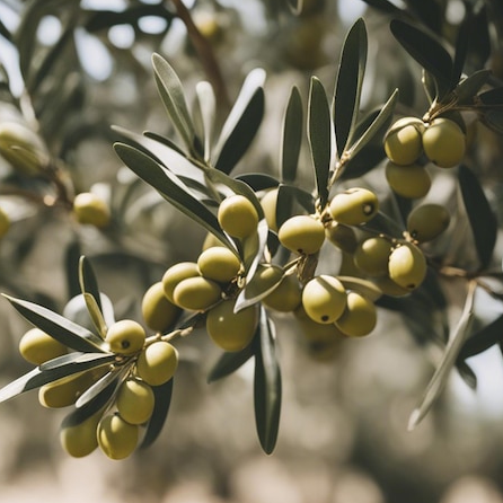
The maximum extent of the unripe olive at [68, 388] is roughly 27 millimetres.
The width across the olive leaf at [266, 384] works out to 11 millimetres.
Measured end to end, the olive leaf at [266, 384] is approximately 54 millimetres.
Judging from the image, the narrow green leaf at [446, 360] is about 58 millimetres long.
